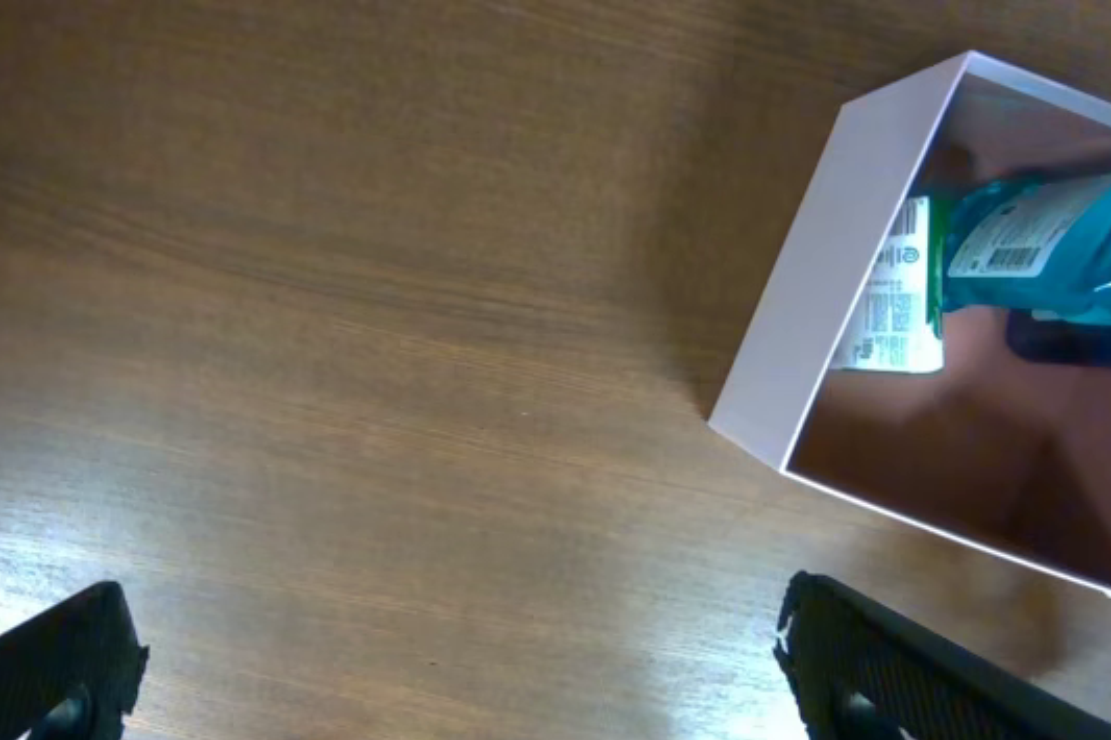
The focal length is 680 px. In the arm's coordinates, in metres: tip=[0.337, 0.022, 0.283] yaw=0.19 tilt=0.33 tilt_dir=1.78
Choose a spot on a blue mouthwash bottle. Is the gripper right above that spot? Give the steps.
Blue mouthwash bottle: pixel (1039, 242)
Where the gripper would land: (471, 370)
Offset right in the picture ≈ 0.249 m
Offset up in the picture ≈ 0.070 m
Picture right, in the arm's axes = (cos(yaw), sin(yaw)) = (cos(0.19), sin(0.19)) = (0.982, 0.189)
Picture up, in the arm's axes = (-sin(yaw), cos(yaw)) = (-0.189, 0.982)
Move = offset right × picture right + offset up × picture up = 0.249 × (0.982, 0.189) + 0.070 × (-0.189, 0.982) = (0.231, 0.116) m
Target = tip + move = (0.337, 0.022) + (0.231, 0.116) = (0.568, 0.138) m
Distance to move = √(0.231² + 0.116²) = 0.258 m
Lined up (within 0.02 m)? 0.258 ≥ 0.02, so no
